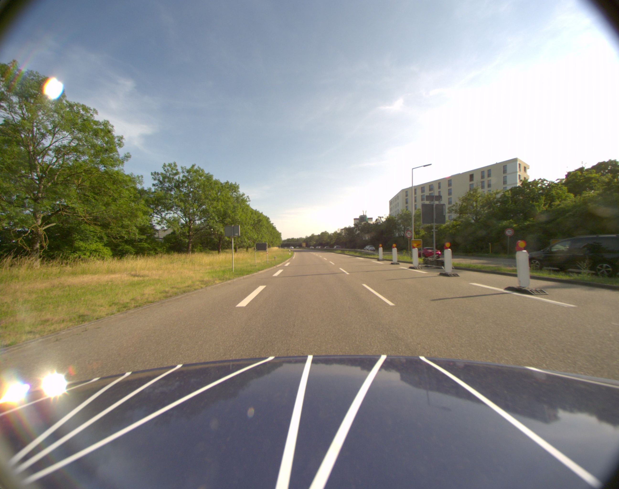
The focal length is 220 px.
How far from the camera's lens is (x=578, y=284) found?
285 inches

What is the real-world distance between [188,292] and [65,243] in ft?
53.0

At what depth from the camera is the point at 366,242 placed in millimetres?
76400

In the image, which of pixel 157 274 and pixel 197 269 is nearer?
pixel 157 274

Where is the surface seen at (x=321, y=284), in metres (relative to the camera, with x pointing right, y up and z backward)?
(0.48, -1.60, -9.38)

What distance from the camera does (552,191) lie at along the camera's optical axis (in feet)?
87.8

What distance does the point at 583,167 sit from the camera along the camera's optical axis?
3608 centimetres

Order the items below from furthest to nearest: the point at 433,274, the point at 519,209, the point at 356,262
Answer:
the point at 519,209, the point at 356,262, the point at 433,274

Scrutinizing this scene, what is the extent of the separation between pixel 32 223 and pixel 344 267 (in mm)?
17762

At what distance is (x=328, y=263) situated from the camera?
63.7ft

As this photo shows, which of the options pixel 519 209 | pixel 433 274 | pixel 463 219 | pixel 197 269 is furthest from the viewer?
pixel 463 219

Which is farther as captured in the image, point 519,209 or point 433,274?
point 519,209

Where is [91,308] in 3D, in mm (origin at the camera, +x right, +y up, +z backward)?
(-5911, -1666, -5859)

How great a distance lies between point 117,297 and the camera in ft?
23.7

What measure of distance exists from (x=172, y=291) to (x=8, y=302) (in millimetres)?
4122

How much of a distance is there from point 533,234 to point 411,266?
1733cm

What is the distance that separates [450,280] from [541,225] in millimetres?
22389

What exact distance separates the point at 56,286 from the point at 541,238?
114 ft

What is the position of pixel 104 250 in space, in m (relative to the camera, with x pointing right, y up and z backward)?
(-17.17, -0.31, -18.13)

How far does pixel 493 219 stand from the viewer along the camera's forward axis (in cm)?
2651

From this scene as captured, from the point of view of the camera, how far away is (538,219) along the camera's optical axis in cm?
2531

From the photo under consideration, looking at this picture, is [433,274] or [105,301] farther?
[433,274]

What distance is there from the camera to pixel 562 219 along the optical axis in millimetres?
20369
